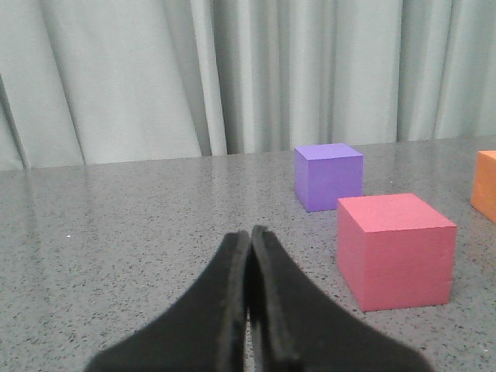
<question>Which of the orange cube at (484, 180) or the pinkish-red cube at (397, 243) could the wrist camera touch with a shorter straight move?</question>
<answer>The pinkish-red cube</answer>
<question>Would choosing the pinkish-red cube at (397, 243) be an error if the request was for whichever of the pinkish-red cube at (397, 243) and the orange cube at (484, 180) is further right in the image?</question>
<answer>Yes</answer>
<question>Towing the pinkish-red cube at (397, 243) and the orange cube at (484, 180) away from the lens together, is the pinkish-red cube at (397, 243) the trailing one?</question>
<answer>Yes</answer>
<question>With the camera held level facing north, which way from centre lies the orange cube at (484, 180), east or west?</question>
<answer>East</answer>
